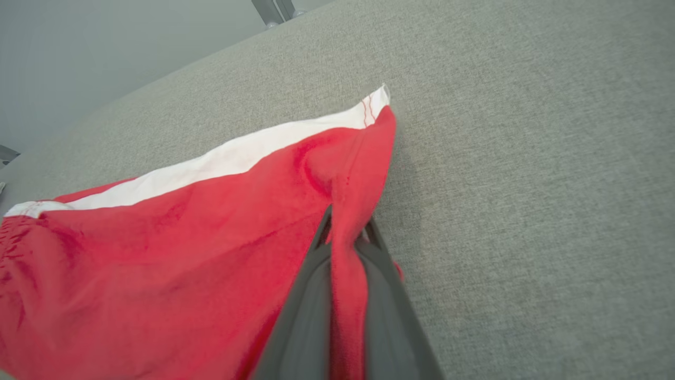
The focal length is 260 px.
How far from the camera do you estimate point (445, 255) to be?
0.134 m

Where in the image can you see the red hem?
(346,254)

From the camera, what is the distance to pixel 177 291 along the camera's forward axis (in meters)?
0.143

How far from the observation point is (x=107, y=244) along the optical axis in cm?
17.5

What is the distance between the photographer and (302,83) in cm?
22.5

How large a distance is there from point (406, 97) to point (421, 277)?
12.1 centimetres

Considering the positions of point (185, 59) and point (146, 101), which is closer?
point (146, 101)

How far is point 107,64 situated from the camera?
0.592m

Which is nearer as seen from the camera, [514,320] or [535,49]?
[514,320]

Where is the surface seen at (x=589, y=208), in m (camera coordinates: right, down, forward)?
(0.123, 0.009, 0.124)

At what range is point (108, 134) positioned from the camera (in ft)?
0.989

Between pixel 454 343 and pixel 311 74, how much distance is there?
21.7cm

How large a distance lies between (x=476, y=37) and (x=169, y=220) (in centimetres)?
25.3

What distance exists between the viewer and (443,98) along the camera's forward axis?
0.571 ft

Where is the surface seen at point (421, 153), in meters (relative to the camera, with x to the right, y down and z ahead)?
(0.051, -0.022, 0.161)

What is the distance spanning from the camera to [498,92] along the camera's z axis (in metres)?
0.164

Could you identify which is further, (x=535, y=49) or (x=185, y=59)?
(x=185, y=59)

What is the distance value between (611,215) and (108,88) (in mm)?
935
